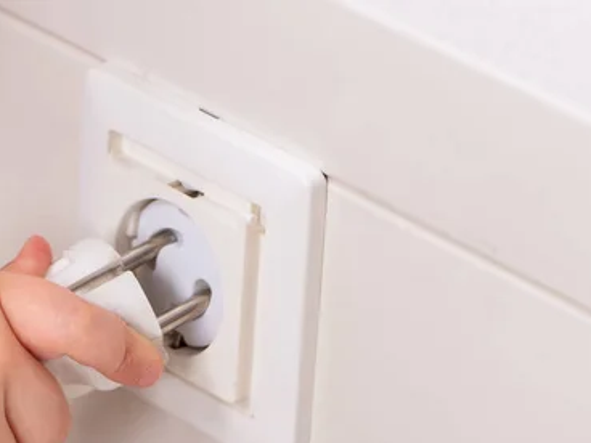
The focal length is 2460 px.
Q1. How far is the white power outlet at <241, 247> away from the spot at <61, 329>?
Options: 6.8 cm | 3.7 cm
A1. 3.7 cm

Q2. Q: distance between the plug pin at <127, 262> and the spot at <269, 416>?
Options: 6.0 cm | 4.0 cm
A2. 4.0 cm

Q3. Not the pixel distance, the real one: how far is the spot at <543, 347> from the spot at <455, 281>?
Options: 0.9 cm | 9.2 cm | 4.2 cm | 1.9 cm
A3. 1.9 cm

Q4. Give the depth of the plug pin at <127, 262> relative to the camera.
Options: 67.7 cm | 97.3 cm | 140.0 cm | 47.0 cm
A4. 47.0 cm

